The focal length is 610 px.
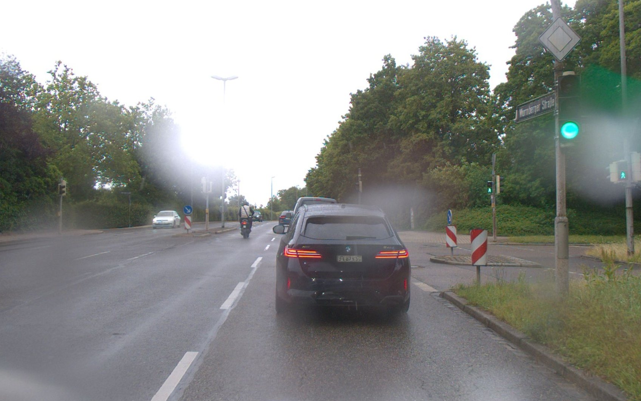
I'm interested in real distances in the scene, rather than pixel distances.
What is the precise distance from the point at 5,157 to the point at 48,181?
4632 mm

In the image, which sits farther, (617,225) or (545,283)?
(617,225)

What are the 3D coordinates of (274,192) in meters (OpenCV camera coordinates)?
(-0.57, -0.10, 7.56)

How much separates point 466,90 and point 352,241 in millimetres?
42629

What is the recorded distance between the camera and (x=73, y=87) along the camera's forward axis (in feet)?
191

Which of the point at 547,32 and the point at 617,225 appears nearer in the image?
the point at 547,32

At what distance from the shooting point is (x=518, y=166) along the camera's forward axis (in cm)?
3879

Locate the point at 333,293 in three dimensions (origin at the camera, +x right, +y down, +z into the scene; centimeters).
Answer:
(16, 108, 744)

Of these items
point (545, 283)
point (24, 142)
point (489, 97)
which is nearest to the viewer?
point (545, 283)

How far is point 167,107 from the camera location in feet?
238

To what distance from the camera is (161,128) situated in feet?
220

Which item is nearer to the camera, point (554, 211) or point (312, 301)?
point (312, 301)

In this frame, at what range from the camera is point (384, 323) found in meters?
7.56

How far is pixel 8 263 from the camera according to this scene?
15061 millimetres

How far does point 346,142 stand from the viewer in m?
59.5

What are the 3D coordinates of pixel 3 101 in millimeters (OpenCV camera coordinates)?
(-15419, -4586, 29474)

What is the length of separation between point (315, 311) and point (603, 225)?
33.1 meters

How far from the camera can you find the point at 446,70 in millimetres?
49182

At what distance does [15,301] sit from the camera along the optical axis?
31.0ft

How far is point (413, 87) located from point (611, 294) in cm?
4304

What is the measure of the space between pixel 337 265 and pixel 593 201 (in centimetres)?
3492

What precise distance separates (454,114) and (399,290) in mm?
43524

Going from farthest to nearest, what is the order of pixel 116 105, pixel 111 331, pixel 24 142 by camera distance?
pixel 116 105 → pixel 24 142 → pixel 111 331
